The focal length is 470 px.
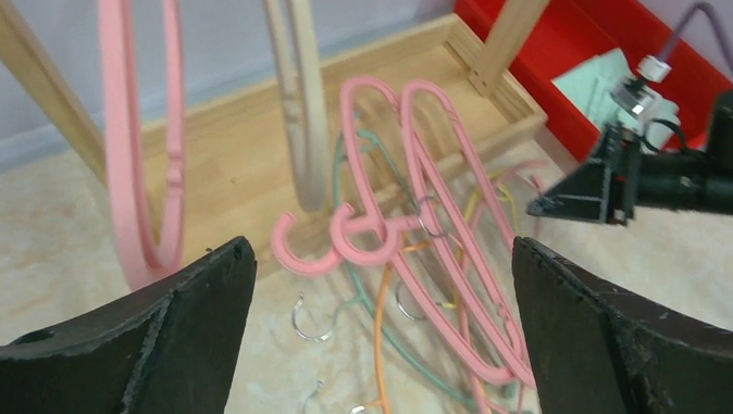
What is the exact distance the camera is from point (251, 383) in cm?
52.3

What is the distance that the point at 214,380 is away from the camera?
11.6 cm

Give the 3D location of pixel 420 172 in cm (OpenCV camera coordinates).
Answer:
(6.6, -4.3, 57.1)

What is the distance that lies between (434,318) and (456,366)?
0.095m

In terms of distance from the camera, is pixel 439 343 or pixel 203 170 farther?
pixel 203 170

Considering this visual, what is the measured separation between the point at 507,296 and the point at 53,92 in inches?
20.27

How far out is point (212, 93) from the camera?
0.698 m

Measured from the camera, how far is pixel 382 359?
1.804 feet

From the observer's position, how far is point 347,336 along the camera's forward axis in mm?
556

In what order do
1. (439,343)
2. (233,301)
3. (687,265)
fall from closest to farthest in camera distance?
1. (233,301)
2. (439,343)
3. (687,265)

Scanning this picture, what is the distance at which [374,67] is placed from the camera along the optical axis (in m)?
0.726

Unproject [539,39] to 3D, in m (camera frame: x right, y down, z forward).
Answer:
(0.312, -0.301, 0.820)

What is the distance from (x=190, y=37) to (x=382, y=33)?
324 millimetres

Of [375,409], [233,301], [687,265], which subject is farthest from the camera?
[687,265]

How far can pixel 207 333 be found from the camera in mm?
111

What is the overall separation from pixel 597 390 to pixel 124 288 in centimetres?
57.0

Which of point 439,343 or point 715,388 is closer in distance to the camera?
point 715,388

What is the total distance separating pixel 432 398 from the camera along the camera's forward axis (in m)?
0.535

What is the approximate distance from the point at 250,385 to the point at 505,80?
54.0 centimetres

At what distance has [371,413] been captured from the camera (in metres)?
0.522

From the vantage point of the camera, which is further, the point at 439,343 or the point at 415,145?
the point at 415,145

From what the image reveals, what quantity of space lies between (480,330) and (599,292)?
0.495m

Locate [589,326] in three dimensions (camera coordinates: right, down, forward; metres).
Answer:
(0.045, 0.024, 0.093)
